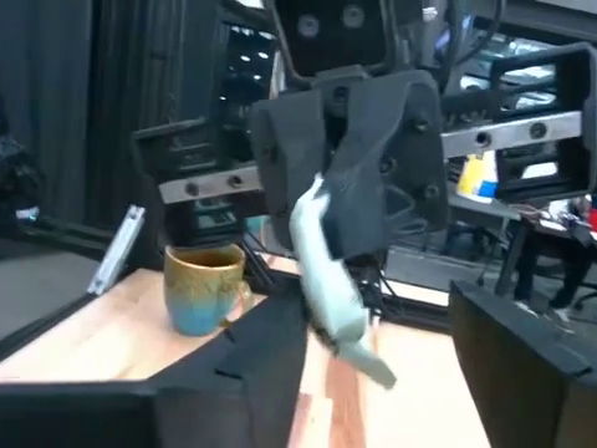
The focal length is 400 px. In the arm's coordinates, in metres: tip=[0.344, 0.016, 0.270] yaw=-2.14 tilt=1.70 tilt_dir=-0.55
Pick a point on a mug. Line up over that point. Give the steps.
Mug: at (207, 288)
Spot straight below the gripper: below the image
Gap right in the image ≈ -0.148 m
Gap up in the image ≈ 0.361 m
Image right, in the arm's axes = (cos(yaw), sin(yaw)) = (cos(-2.14), sin(-2.14)) = (-0.539, -0.842)
Image up, in the arm's axes = (-sin(yaw), cos(yaw)) = (0.842, -0.539)
Move = gap right · image right + gap up · image up = -0.148 · (-0.539, -0.842) + 0.361 · (0.842, -0.539) = (0.384, -0.070) m
New position = tip + move = (0.344, 0.016) + (0.384, -0.070) = (0.728, -0.054) m
Distance to move = √(0.384² + (-0.070)²) = 0.390 m
Lined up before moving (within 0.02 m)? 0.390 ≥ 0.02, so no
